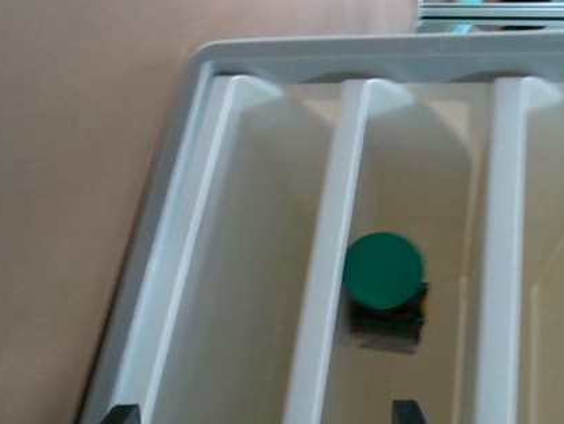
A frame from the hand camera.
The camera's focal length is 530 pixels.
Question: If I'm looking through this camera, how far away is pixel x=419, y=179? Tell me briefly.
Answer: 286 millimetres from the camera.

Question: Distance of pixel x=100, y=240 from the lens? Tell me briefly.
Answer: 217 millimetres, roughly.

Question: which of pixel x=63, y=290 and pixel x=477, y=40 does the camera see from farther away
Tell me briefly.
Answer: I think pixel x=477, y=40.

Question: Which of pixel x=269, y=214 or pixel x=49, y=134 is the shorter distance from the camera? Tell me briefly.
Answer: Pixel x=49, y=134 is nearer.

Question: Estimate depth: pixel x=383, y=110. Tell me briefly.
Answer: Estimated at 262 millimetres.

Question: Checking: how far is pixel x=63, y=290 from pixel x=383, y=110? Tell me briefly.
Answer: About 166 millimetres, straight-line.

